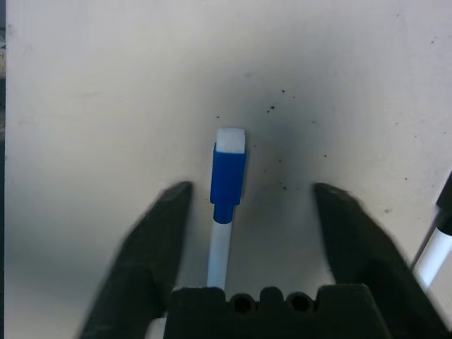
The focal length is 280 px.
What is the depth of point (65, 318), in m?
0.154
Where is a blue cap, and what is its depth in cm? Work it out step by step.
Location: (228, 171)
Edge pixels: (211, 182), (241, 186)
Apparent size = √((241 − 211)² + (186 − 182)²) = 30 px
Actual size ≈ 1.3 cm
Depth = focal length × actual size ÷ apparent size = 280 × 1.3 ÷ 30 = 12.1 cm
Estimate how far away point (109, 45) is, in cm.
9.4
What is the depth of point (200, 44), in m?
0.095
